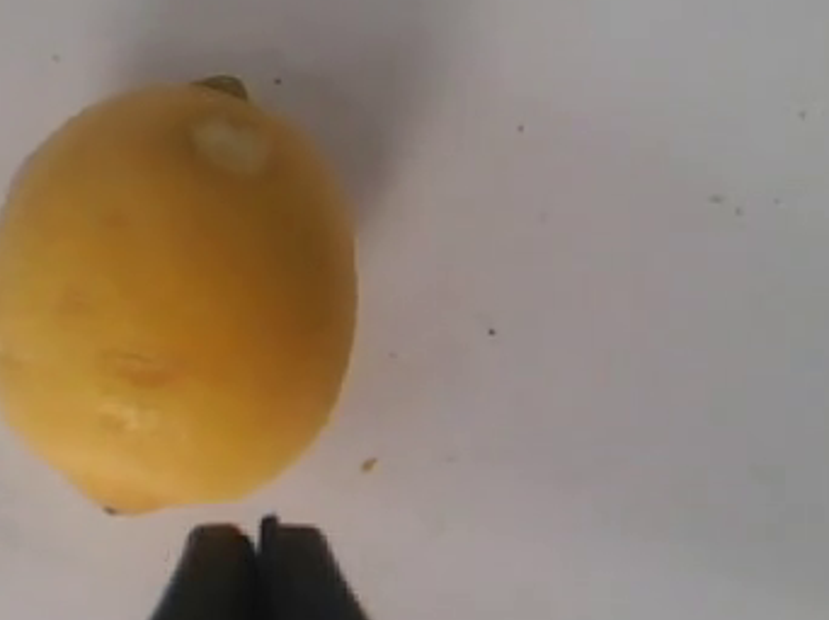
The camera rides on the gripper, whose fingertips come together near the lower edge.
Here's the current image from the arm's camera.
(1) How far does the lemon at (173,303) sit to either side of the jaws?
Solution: Something like 1.0 centimeters left.
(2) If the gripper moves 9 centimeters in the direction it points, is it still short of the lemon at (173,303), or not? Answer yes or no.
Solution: No
